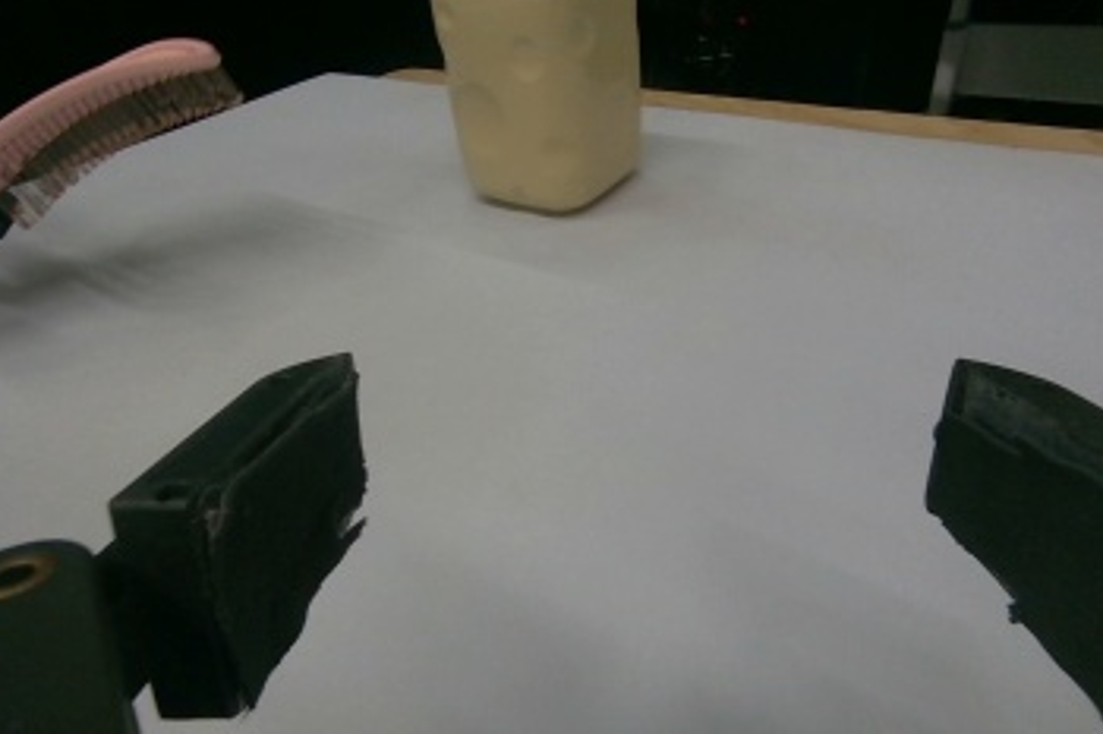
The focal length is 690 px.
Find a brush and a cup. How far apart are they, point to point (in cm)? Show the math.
Brush: at (86, 111), depth ≈ 28.0 cm
Cup: at (540, 86), depth ≈ 31.9 cm
Gap in the image plane ≈ 18.7 cm
Depth gap = 31.9 - 28.0 = 3.9 cm
Total distance = sqrt(gap in the image plane^2 + depth gap^2) = sqrt(18.7^2 + 3.9^2) = 19.1 cm
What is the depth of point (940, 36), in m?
1.481
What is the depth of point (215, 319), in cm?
31.6
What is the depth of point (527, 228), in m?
0.358
